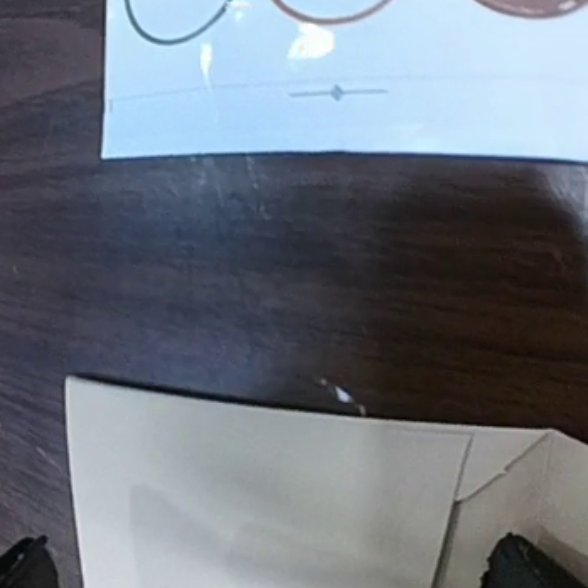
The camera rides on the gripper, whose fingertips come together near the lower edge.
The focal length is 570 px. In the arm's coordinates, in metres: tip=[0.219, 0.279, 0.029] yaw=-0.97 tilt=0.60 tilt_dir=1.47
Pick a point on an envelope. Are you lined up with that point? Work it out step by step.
Envelope: at (260, 543)
Spot straight below the gripper: (315, 535)
Gap right in the picture ≈ -0.013 m
Gap up in the picture ≈ -0.005 m
Picture right, in the arm's axes = (cos(yaw), sin(yaw)) = (cos(-0.97), sin(-0.97)) = (0.565, -0.825)
Picture up, in the arm's axes = (-sin(yaw), cos(yaw)) = (0.825, 0.565)
Move = gap right × picture right + gap up × picture up = -0.013 × (0.565, -0.825) + (-0.005) × (0.825, 0.565) = (-0.011, 0.008) m
Target = tip + move = (0.219, 0.279) + (-0.011, 0.008) = (0.208, 0.287) m
Length of the move = √((-0.011)² + 0.008²) = 0.014 m
Lined up (within 0.02 m)? 0.014 < 0.02, so yes
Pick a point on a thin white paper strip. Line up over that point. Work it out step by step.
Thin white paper strip: at (238, 54)
Spot straight below the gripper: (315, 535)
Gap right in the picture ≈ -0.014 m
Gap up in the picture ≈ 0.098 m
Picture right, in the arm's axes = (cos(yaw), sin(yaw)) = (cos(-0.97), sin(-0.97)) = (0.565, -0.825)
Picture up, in the arm's axes = (-sin(yaw), cos(yaw)) = (0.825, 0.565)
Move = gap right × picture right + gap up × picture up = -0.014 × (0.565, -0.825) + 0.098 × (0.825, 0.565) = (0.073, 0.067) m
Target = tip + move = (0.219, 0.279) + (0.073, 0.067) = (0.292, 0.346) m
Length of the move = √(0.073² + 0.067²) = 0.099 m
Lined up already (within 0.02 m)? 0.099 ≥ 0.02, so no
